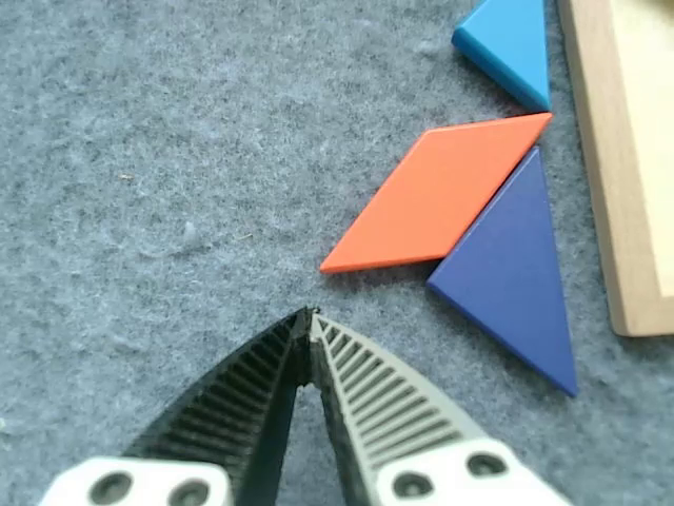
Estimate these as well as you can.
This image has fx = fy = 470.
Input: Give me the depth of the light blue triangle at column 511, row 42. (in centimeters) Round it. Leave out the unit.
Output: 13
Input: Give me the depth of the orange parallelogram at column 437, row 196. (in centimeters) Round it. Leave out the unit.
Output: 13
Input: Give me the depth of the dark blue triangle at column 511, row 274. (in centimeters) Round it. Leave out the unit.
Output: 12
